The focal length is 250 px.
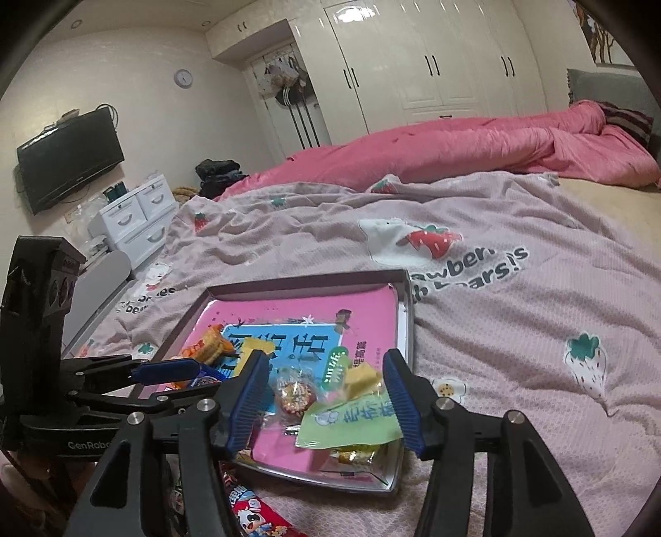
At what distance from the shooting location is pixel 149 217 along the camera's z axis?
1225 millimetres

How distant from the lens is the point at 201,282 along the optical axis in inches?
17.48

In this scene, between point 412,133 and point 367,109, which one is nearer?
point 412,133

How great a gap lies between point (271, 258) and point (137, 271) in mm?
1238

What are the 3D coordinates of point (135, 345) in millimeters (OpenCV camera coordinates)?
(-358, 105, 364)

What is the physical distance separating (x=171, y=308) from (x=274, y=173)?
25.62 inches

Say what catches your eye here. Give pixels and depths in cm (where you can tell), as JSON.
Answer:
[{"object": "candy", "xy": [296, 396], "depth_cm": 18.2}, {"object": "green pouch", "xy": [351, 421], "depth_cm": 15.7}, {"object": "TV", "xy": [70, 165]}, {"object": "pink quilt", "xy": [454, 144], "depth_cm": 53.7}]

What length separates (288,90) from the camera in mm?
2419

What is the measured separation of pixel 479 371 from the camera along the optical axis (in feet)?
0.581

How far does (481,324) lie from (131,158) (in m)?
2.158

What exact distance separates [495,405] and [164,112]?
257.8cm

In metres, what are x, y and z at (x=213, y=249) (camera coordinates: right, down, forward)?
(-0.235, -0.082, 0.484)

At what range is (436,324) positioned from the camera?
0.229m

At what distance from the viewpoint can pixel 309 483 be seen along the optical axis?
0.414ft

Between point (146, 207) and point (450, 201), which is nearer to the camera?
point (450, 201)

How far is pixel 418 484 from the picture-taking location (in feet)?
0.410

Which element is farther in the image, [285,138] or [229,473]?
[285,138]

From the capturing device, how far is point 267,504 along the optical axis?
0.138 m
